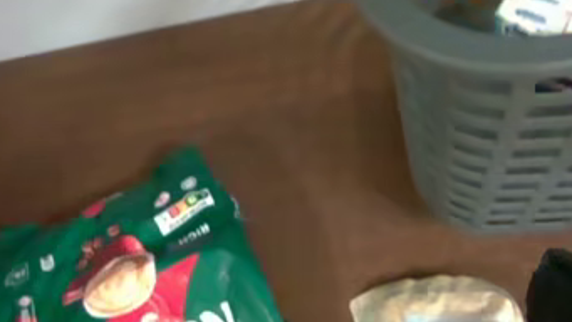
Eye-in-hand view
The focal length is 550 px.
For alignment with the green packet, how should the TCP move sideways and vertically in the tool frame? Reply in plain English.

The alignment correction needed for the green packet in the tool frame is 9.3 cm left and 23.3 cm down.

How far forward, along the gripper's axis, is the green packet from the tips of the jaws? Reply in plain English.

Only counting the approach direction, the green packet is forward of the fingertip plane by 20.3 cm.

